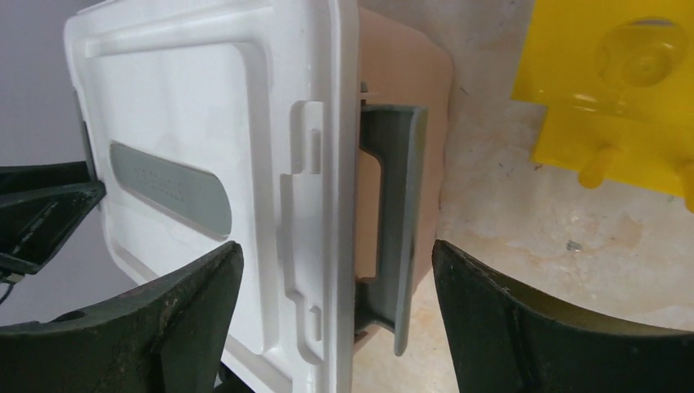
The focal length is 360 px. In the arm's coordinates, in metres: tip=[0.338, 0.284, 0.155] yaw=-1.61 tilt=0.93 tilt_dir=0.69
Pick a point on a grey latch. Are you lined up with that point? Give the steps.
Grey latch: pixel (394, 123)
Spot straight below the gripper: (337, 247)
Error right in the picture: about 0.021 m
Error up in the picture: about 0.051 m
Picture right, in the arm's axes = (cos(yaw), sin(yaw)) = (cos(-1.61), sin(-1.61)) = (-0.039, -0.999)
Picture up, in the arm's axes = (-sin(yaw), cos(yaw)) = (0.999, -0.039)
Move = error right * picture right + error up * picture up = 0.021 * (-0.039, -0.999) + 0.051 * (0.999, -0.039) = (0.050, -0.023) m
Goal = tip + move = (0.338, 0.284) + (0.050, -0.023) = (0.388, 0.261) m
Distance to move = sqrt(0.050^2 + (-0.023)^2) = 0.055 m
Lined up (within 0.02 m)? 0.055 >= 0.02, so no
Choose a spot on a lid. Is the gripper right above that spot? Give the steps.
Lid: pixel (215, 83)
Spot straight below the gripper: (337, 247)
Error right in the picture: about -0.051 m
Error up in the picture: about 0.067 m
Picture right, in the arm's axes = (cos(yaw), sin(yaw)) = (cos(-1.61), sin(-1.61)) = (-0.039, -0.999)
Picture up, in the arm's axes = (-sin(yaw), cos(yaw)) = (0.999, -0.039)
Move = error right * picture right + error up * picture up = -0.051 * (-0.039, -0.999) + 0.067 * (0.999, -0.039) = (0.069, 0.048) m
Goal = tip + move = (0.338, 0.284) + (0.069, 0.048) = (0.407, 0.332) m
Distance to move = sqrt(0.069^2 + 0.048^2) = 0.084 m
Lined up (within 0.02 m)? 0.084 >= 0.02, so no
